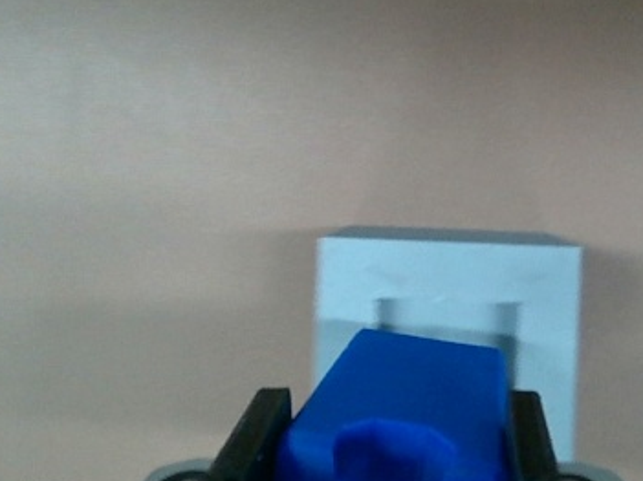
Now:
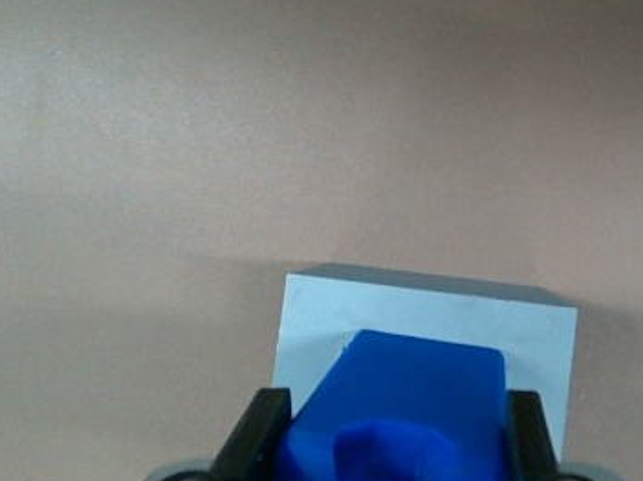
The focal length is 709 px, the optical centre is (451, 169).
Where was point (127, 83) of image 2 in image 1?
[154, 69]
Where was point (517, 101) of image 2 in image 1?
[516, 63]
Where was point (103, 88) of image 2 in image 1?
[132, 76]
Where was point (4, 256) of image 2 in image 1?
[55, 236]
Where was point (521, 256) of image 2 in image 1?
[528, 206]
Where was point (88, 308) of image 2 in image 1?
[136, 278]
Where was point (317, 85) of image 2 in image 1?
[330, 60]
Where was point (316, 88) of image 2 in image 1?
[329, 63]
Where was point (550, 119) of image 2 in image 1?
[547, 78]
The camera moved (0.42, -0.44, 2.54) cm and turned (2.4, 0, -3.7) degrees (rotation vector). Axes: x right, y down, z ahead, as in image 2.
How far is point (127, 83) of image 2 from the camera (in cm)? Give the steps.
Match in image 1: (154, 69)
Lens distortion: small
With the camera's turn undone = (154, 69) rotated by (-2.4, 0, 3.7) degrees = (162, 80)
Shift in x = 162 - 127 = 35 px
Pixels from centre = 162 - 451 = -289 px
Depth = (focal length * move right - pixels from centre * move ahead) / shift = (709 * 0.42 - (-289) * 2.54) / 35 = (297.78 - (-734.06)) / 35 = 1031.84 / 35 = 29.5 cm
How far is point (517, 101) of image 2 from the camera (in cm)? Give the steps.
Match in image 1: (516, 63)
Lens distortion: small
With the camera's turn undone = (516, 63) rotated by (-2.4, 0, 3.7) degrees = (521, 98)
Shift in x = 521 - 517 = 4 px, too small to triangulate
Estimated depth: about 30.1 cm
